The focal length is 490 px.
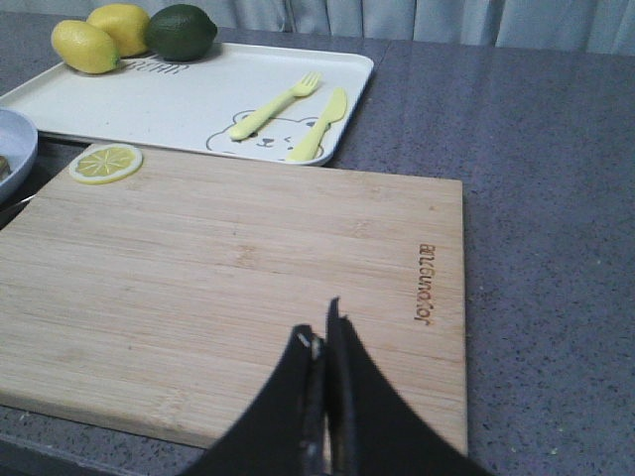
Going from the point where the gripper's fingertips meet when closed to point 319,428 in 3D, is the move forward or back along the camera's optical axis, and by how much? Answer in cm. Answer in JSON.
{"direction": "back", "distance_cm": 3.7}

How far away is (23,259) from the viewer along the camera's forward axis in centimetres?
32.6

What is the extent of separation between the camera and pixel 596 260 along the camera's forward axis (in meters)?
0.342

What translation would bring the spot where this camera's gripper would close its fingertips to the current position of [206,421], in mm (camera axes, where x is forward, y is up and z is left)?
(120, -62, 55)

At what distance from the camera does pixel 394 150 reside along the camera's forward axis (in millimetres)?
461

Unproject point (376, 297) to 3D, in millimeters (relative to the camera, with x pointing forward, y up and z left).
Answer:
(294, -43, -37)

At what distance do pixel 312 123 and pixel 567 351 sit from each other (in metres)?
0.314

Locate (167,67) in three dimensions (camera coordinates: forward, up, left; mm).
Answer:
(615, 199, 184)

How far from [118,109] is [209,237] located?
0.265 metres

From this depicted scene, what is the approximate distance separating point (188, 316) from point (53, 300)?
0.085m

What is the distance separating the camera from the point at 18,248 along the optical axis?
1.095 ft

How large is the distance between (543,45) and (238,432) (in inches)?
28.34

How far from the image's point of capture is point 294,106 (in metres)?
0.525

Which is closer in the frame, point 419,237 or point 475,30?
point 419,237

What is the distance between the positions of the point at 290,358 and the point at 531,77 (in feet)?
1.957

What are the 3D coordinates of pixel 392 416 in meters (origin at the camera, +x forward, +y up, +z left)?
(0.075, -0.029, -0.012)

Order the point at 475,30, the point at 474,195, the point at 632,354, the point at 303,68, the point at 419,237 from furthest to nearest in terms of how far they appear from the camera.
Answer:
the point at 475,30 → the point at 303,68 → the point at 474,195 → the point at 419,237 → the point at 632,354

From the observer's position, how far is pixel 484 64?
621mm

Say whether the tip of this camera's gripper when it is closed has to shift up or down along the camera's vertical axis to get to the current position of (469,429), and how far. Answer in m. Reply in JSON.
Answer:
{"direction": "down", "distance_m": 0.070}

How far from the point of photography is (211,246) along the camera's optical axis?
33.3 cm

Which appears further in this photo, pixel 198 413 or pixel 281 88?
pixel 281 88

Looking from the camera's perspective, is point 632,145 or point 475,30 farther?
point 475,30

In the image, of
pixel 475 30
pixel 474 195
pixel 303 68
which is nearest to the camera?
pixel 474 195

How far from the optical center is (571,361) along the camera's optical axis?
27.8 centimetres

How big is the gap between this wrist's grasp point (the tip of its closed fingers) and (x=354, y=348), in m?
0.021

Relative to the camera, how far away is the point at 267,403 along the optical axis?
8.0 centimetres

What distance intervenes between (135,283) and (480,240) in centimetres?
24.1
